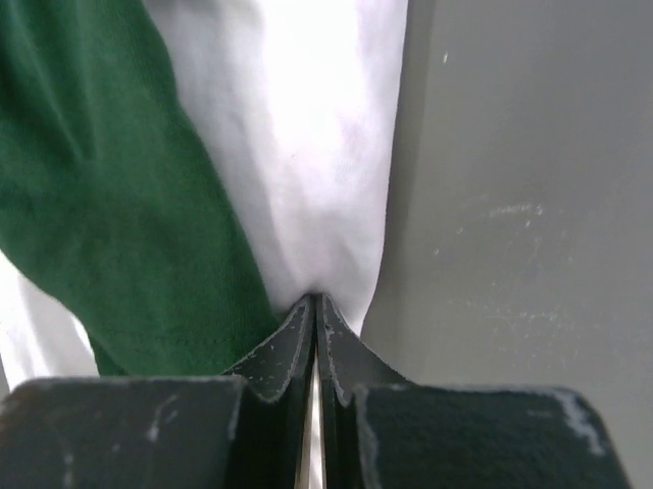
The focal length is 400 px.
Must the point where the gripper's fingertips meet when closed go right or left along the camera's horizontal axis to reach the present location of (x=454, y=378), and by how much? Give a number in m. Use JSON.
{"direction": "right", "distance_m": 0.051}

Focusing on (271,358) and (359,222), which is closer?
(271,358)

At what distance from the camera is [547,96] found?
0.387ft

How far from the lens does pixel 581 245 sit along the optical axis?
126 millimetres

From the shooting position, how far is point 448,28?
119 millimetres

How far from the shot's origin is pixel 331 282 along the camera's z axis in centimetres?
13.4

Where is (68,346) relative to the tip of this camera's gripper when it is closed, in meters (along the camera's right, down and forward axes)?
(-0.109, 0.023, 0.024)

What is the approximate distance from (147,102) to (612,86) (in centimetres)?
13.5

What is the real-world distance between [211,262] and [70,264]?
0.165 feet

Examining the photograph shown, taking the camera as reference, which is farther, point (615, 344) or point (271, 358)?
point (615, 344)

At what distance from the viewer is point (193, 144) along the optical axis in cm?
12.1

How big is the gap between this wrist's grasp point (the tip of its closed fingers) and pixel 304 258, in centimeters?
2.5

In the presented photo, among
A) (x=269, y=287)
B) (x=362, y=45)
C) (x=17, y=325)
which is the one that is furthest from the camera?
(x=17, y=325)

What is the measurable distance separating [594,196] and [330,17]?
0.313 ft

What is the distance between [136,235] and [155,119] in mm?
38

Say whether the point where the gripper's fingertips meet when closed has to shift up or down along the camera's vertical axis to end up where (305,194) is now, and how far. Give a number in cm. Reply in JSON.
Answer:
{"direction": "up", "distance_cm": 3.7}

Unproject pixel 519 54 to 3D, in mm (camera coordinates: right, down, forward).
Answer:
(57, -57, 117)

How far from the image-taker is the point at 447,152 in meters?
0.128

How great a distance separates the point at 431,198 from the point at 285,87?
0.058m

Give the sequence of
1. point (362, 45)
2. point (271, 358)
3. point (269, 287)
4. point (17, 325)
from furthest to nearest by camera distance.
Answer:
point (17, 325), point (269, 287), point (362, 45), point (271, 358)

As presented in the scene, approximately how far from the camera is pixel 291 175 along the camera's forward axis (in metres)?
0.123

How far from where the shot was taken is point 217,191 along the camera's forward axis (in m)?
0.124

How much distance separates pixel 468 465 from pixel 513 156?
11.5 cm

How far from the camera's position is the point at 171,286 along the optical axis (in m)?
0.128

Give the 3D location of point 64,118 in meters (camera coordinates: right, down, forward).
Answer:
(-0.084, -0.041, 0.127)

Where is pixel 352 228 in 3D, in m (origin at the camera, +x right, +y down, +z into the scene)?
(0.008, -0.006, 0.128)

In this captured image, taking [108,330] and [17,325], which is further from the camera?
[17,325]
